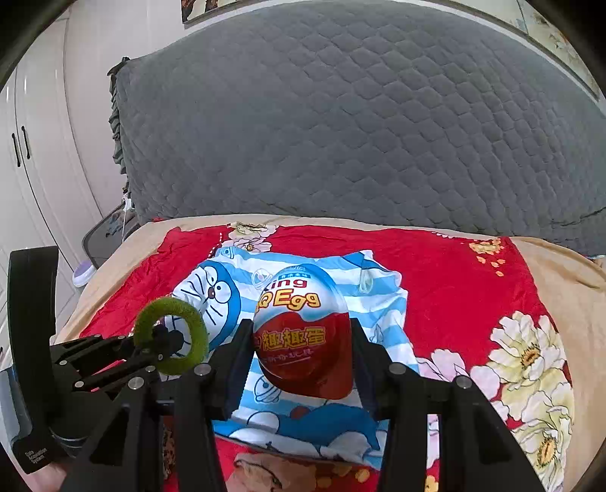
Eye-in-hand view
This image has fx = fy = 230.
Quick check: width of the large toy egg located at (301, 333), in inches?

approximately 2 in

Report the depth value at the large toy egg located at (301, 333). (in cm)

approximately 9 cm

